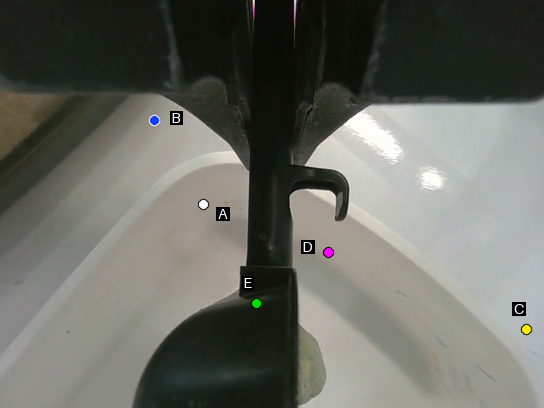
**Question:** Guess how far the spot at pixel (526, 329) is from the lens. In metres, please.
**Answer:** Close to 0.27 m.

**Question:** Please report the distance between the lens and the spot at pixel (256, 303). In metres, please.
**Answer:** Roughly 0.08 m from the viewpoint.

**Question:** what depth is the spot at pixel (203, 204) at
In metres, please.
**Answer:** It's 0.25 m away.

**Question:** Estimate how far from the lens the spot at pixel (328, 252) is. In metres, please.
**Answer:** Around 0.27 m.

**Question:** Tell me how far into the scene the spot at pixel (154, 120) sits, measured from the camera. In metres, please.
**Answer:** Its depth is about 0.28 m.

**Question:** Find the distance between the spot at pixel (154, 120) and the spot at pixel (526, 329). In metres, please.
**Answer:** Roughly 0.35 m.

